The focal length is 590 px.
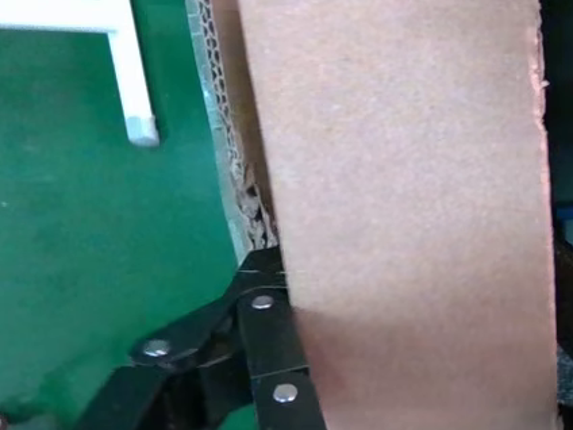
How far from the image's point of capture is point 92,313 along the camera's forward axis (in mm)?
1536

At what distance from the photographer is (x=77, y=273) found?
1.511 m

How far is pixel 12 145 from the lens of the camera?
1463 mm

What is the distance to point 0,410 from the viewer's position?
6.072 ft

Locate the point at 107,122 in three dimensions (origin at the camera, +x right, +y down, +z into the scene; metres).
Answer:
(-0.371, -0.196, 1.309)

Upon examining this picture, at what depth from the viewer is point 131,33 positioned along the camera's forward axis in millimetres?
1193

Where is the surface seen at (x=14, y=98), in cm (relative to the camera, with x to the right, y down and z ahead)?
(-59.9, -26.2, 141.1)

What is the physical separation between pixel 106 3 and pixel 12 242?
0.702m

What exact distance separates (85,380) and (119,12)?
963 mm

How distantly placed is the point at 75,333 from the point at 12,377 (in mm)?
329

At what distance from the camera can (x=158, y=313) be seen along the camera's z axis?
143.5 centimetres

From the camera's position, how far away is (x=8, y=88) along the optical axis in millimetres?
1409

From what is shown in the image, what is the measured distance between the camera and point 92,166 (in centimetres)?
137.3

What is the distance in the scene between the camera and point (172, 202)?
1.302m

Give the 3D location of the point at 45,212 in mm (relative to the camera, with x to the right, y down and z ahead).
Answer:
(-563, -5, 1492)
